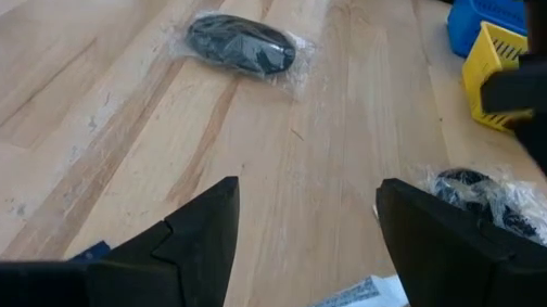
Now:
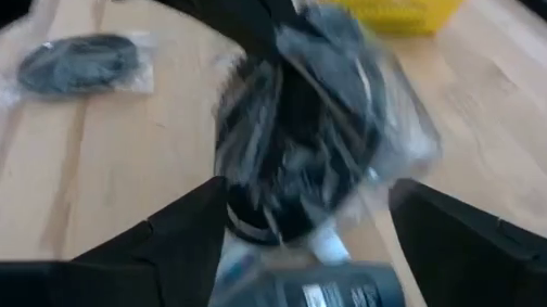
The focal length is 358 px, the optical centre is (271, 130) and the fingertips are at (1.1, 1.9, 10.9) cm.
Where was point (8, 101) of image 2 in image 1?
[173, 51]
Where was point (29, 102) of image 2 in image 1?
[190, 60]
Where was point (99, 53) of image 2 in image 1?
[266, 43]
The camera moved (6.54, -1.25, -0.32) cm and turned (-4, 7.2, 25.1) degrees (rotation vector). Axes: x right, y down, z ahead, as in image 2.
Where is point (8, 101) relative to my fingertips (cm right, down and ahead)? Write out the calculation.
Match in image 1: (173, 51)
Lens distortion: small
With the camera's turn undone = (173, 51) rotated by (4, -7.2, -25.1) degrees = (90, 83)
Parallax in x = 90 - 8 = 82 px
Pixels from centre = 90 - 271 = -181 px
Depth = (focal length * move right - pixels from centre * move ahead) / parallax = (358 * 6.54 - (-181) * (-0.32)) / 82 = (2341.32 - 57.92) / 82 = 2283.4 / 82 = 27.8 cm
Right of the camera ~ -20.7 cm
Down from the camera ~ -2.3 cm
From the fingertips = (right, down, depth) - fingertips = (-20.7, -2.3, 27.8) - (1.1, 1.9, 10.9) = (-21.8, -4.2, 16.9) cm
Would the fingertips close on that exact spot? no
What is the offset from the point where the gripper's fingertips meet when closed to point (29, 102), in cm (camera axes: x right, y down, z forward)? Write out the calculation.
Match in image 1: (190, 60)
Lens distortion: small
With the camera's turn undone = (190, 60) rotated by (4, -7.2, -25.1) degrees = (112, 85)
Parallax in x = 112 - 29 = 83 px
Pixels from centre = 112 - 271 = -159 px
Depth = (focal length * move right - pixels from centre * move ahead) / parallax = (358 * 6.54 - (-159) * (-0.32)) / 83 = (2341.32 - 50.88) / 83 = 2290.44 / 83 = 27.6 cm
Right of the camera ~ -18.9 cm
Down from the camera ~ -2.2 cm
From the fingertips = (right, down, depth) - fingertips = (-18.9, -2.2, 27.6) - (1.1, 1.9, 10.9) = (-20.0, -4.1, 16.7) cm
Would the fingertips close on that exact spot? no
